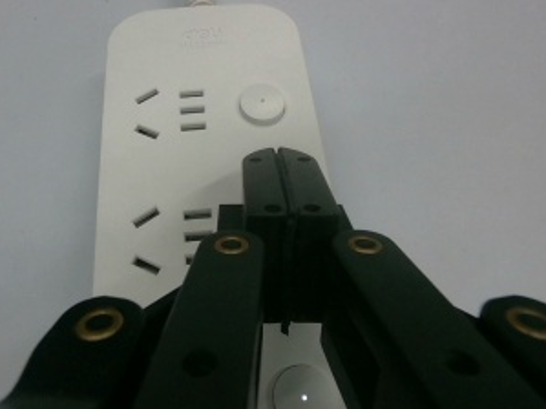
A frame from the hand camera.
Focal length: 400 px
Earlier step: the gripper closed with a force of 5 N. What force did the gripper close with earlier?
The gripper closed with a force of 5 N.

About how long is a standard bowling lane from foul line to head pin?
It is about 18 metres, or 60 feet, long.

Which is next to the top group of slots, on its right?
A round white button is to the right of the top group of slots.

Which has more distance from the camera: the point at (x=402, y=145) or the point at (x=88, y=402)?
the point at (x=402, y=145)

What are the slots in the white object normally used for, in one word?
Plugging

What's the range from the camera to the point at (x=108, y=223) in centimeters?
11 centimetres

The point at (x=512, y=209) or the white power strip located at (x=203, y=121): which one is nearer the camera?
the white power strip located at (x=203, y=121)

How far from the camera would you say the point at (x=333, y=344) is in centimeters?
8 centimetres

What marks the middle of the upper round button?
A small dot

